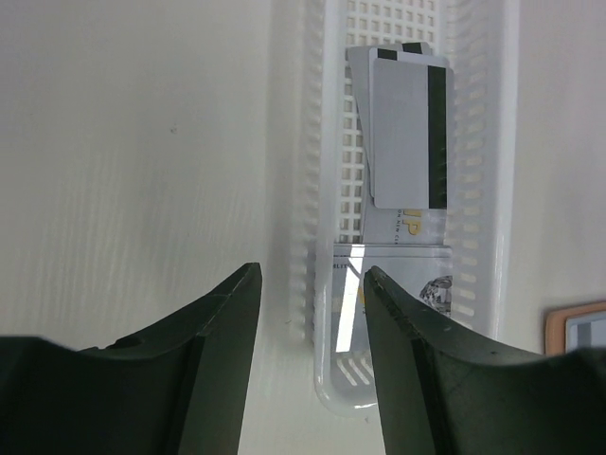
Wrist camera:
point <74, 118> further from lens than point <182, 372> Yes
Report the depth value at point <176, 213>. (Unit: cm) Answer in a sentence. From the viewpoint of this photo, point <176, 213> is 18.8 cm away.
Tell me the distance from the camera to point <359, 375>. (Unit: cm) Tell me briefly. In camera coordinates, point <359, 375> has a depth of 19.9 cm.
Range to point <204, 357>? (Unit: cm) Tell me briefly. From the lens, point <204, 357> is about 7.6 cm away.
How far is point <500, 255> from me, looking through this camera? (Unit: cm) Tell me briefly. The camera is separated from point <500, 255> by 24.3 cm.
What's the z-distance of point <568, 100> from the camera? (Unit: cm) Tell me briefly. The depth at point <568, 100> is 25.5 cm.
